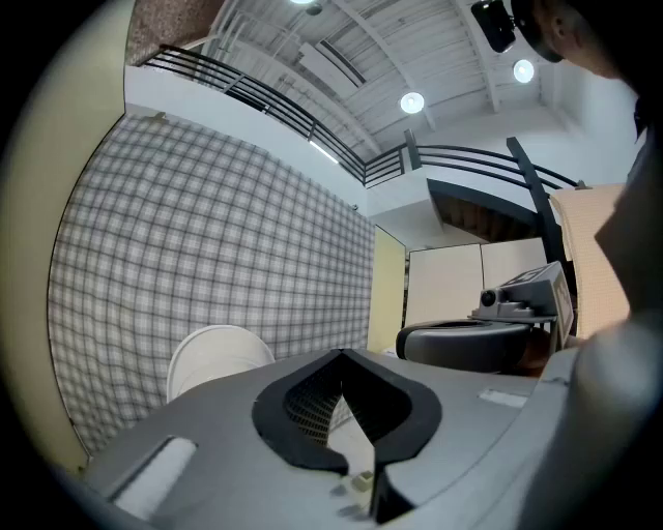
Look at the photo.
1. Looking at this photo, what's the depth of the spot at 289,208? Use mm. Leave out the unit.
552
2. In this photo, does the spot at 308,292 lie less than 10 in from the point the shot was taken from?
no
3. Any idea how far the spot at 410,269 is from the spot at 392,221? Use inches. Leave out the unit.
22.3
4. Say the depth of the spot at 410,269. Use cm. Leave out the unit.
160.1
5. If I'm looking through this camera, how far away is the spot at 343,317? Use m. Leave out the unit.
0.748
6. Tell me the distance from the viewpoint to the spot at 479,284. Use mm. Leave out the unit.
1126
